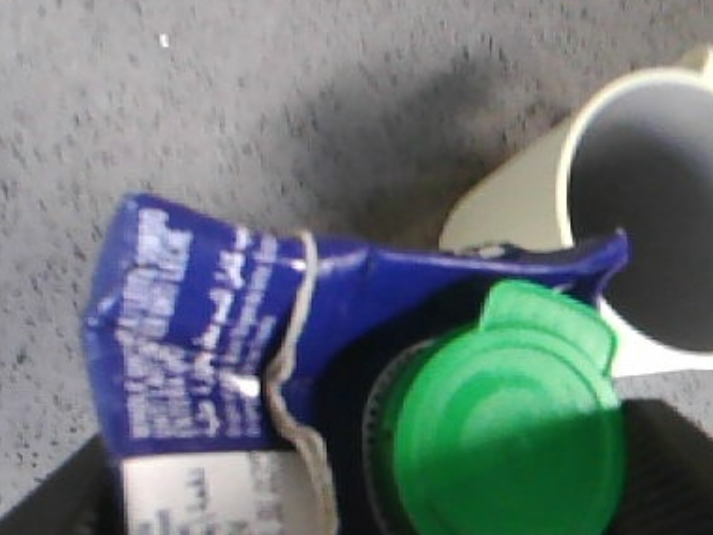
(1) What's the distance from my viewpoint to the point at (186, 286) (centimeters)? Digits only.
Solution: 9.7
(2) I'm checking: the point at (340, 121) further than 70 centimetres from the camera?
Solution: No
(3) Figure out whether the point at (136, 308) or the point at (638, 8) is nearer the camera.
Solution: point at (136, 308)
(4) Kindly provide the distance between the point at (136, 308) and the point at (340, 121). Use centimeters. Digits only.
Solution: 25.2
